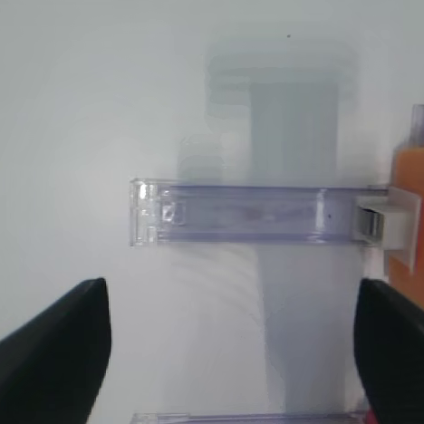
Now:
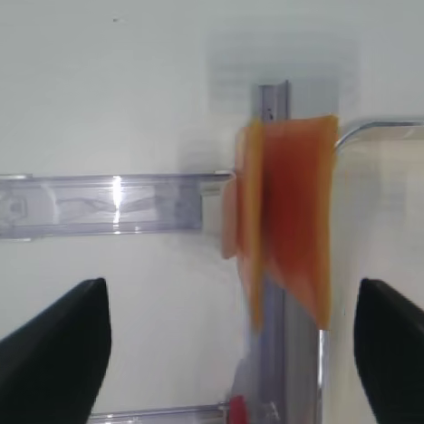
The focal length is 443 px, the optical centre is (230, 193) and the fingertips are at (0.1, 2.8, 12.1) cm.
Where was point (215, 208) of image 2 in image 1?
[400, 225]
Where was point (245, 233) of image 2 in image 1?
out of view
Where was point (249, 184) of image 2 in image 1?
out of view
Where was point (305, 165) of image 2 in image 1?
out of view
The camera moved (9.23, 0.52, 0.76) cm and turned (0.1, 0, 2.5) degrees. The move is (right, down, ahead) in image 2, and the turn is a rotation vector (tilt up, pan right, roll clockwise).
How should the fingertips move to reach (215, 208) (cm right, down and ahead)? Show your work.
In image 1: (400, 225)
Lens distortion: small
Without the rotation = (400, 225) rotated by (-0.1, 0, -2.5) degrees = (401, 218)
Shift in x = 401 - 215 = 186 px
Pixels from centre = 401 - 230 = 171 px
Depth = (focal length * move right - pixels from centre * move ahead) / shift = (443 * 9.23 - 171 * 0.76) / 186 = (4088.89 - 129.96) / 186 = 3958.93 / 186 = 21.3 cm
Right of the camera = (x - centre x) * depth / focal length = (215 - 230) * 21.3 / 443 = -0.7 cm
Down from the camera = (y - centre y) * depth / focal length = (208 - 193) * 21.3 / 443 = 0.7 cm
Offset = (right, down, depth) - fingertips = (-0.7, 0.7, 21.3) - (0.1, 2.8, 12.1) = (-0.8, -2.1, 9.2) cm
If I closed now, would that point be between the fingertips? no
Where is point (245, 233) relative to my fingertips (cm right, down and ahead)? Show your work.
In image 1: out of view, so can't triangulate
Depth ~ 18.3 cm
Right of the camera = (x - centre x) * depth / focal length = (245 - 230) * 18.3 / 443 = 0.6 cm
Down from the camera = (y - centre y) * depth / focal length = (233 - 193) * 18.3 / 443 = 1.7 cm
Offset = (right, down, depth) - fingertips = (0.6, 1.7, 18.3) - (0.1, 2.8, 12.1) = (0.5, -1.1, 6.2) cm
If I closed now, would that point be between the fingertips? no
